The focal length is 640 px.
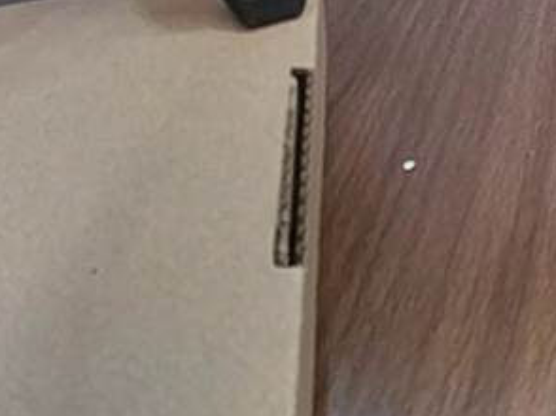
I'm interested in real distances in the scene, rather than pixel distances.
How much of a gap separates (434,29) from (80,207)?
131 millimetres

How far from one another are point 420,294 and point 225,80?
5.9 cm

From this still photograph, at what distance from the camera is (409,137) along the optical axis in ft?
0.52

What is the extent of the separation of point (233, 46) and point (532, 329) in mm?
84

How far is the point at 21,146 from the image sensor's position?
112 mm

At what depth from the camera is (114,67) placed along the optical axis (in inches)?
4.86

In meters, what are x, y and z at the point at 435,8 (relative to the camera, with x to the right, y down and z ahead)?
(0.050, -0.066, 0.197)

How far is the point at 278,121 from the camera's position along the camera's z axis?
0.11m

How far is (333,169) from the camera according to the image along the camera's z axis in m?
0.15

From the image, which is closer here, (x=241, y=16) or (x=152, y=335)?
(x=152, y=335)

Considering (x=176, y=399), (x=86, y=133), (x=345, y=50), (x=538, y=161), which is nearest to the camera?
(x=176, y=399)

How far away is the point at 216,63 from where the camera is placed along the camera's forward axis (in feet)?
0.40

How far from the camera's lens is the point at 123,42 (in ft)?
0.42

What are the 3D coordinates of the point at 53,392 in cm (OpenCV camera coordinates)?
(-3.2, 2.5, 8.3)

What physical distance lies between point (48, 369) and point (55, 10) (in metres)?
0.09

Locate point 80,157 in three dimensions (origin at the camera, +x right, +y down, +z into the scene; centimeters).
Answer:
(-3.5, -0.9, 10.9)

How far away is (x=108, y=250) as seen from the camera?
3.79 inches

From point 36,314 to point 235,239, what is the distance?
0.107 feet

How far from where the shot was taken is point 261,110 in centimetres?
11.2

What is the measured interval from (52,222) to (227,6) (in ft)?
0.20

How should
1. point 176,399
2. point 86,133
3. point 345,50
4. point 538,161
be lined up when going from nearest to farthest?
1. point 176,399
2. point 86,133
3. point 538,161
4. point 345,50

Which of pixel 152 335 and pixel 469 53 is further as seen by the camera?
pixel 469 53

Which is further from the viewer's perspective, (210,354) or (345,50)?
(345,50)
